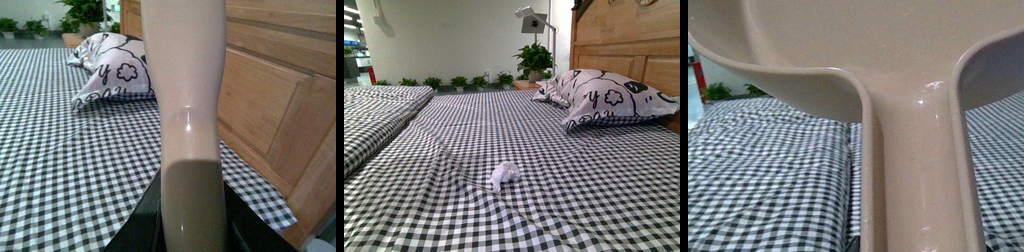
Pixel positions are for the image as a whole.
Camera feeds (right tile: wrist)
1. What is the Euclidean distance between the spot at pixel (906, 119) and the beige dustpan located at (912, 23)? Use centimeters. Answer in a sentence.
The distance from the spot at pixel (906, 119) to the beige dustpan located at (912, 23) is 8.5 cm.
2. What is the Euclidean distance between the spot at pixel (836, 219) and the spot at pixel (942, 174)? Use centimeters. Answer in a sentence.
The distance from the spot at pixel (836, 219) to the spot at pixel (942, 174) is 52.3 cm.
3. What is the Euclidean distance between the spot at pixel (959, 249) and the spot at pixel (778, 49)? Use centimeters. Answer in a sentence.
The distance from the spot at pixel (959, 249) to the spot at pixel (778, 49) is 15.5 cm.
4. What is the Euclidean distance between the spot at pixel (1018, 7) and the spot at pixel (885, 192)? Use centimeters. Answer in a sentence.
The distance from the spot at pixel (1018, 7) to the spot at pixel (885, 192) is 12.1 cm.
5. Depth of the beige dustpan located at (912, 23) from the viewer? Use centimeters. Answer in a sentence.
In this image, the depth of the beige dustpan located at (912, 23) is roughly 18.3 cm.
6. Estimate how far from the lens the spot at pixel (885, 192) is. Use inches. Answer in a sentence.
The depth of the spot at pixel (885, 192) is 3.8 in.
